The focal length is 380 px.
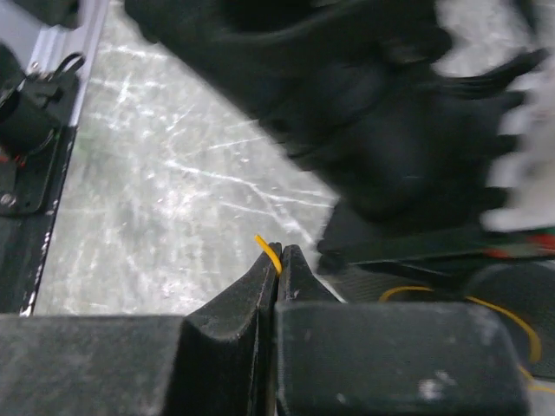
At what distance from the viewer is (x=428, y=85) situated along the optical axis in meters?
0.11

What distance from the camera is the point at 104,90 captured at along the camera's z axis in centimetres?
49.4

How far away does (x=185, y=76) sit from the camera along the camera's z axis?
0.49 meters

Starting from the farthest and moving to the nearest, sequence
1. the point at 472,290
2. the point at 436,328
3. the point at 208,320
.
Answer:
the point at 472,290 > the point at 208,320 > the point at 436,328

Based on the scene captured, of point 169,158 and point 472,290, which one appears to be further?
point 169,158

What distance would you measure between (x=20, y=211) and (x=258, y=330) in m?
0.48

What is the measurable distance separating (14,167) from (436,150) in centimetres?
48.6

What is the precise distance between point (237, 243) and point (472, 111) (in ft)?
0.98

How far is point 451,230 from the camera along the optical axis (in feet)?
0.35

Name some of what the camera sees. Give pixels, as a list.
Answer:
- cable (268, 251)

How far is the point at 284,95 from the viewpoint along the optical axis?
0.338ft

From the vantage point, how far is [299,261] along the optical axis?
0.12m

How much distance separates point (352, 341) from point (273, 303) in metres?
0.06

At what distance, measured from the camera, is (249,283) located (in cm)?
10.0

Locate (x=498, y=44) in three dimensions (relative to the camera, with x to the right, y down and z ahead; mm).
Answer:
(271, -201, 443)

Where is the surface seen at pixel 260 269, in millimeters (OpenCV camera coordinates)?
(-5, 18, 113)

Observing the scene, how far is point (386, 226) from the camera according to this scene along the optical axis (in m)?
0.13

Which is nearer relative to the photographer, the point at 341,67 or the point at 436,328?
the point at 436,328
